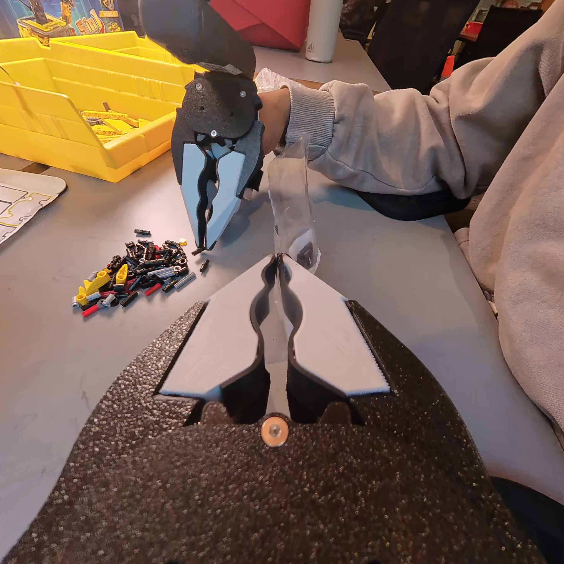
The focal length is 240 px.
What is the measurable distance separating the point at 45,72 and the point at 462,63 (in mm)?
3907

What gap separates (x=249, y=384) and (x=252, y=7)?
111.3 cm

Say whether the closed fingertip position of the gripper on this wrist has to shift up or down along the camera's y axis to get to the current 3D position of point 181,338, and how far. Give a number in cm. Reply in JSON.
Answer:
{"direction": "down", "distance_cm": 3.3}

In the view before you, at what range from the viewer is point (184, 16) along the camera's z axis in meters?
0.141

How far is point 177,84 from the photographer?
1.286 ft

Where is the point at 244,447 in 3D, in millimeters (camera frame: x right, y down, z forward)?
(-8, 34, 49)

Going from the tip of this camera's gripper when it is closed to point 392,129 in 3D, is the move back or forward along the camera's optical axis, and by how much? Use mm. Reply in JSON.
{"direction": "forward", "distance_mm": 148}

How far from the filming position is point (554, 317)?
0.184m

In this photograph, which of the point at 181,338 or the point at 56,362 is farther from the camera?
the point at 56,362

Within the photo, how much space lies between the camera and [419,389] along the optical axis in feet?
0.213

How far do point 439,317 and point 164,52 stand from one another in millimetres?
771

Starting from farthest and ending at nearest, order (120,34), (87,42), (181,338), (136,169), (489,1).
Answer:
(489,1), (120,34), (87,42), (136,169), (181,338)

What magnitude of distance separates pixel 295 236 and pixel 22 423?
214 millimetres

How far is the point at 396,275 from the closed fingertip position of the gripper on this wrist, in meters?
0.174

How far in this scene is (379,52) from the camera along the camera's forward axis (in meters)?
1.020

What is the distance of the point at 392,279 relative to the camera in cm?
26.4

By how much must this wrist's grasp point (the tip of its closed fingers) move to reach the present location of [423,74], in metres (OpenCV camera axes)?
(0.510, -0.736, 0.703)

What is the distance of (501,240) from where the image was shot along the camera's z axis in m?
0.245

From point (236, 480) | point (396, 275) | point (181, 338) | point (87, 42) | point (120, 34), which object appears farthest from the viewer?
point (120, 34)

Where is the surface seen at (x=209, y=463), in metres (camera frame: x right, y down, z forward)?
(-0.014, 0.036, 0.047)

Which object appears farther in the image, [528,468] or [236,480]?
[528,468]

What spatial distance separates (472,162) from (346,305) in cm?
34.7

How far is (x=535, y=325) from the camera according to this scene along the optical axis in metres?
0.192

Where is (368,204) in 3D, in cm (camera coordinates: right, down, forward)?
(13.0, -11.7, 35.6)

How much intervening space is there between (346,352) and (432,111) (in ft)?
1.240

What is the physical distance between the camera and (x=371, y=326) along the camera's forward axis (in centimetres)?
8.5

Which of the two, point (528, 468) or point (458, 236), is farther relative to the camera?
point (458, 236)
